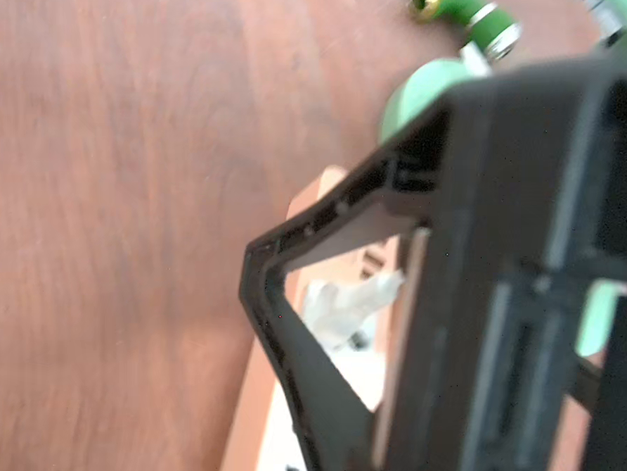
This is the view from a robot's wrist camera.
[request] how far between the spot at pixel column 432, row 79 and the spot at pixel column 386, row 452
I need it in cm. A rough figure will do. Don't use digits.
[reply] Thirty centimetres.
[request] Looking at this photo, is the spot at pixel column 177, row 275 or the spot at pixel column 74, row 374 farther from where the picture was taken?
[reply] The spot at pixel column 177, row 275.
[request] What margin of depth does the spot at pixel column 432, row 79 have over the spot at pixel column 51, row 469, in cm? A rough figure will do. Don't use digits.
[reply] Nineteen centimetres.
[request] what depth is the spot at pixel column 386, row 452 at
I need it in cm. A rough figure will do. Don't use digits.
[reply] Seven centimetres.
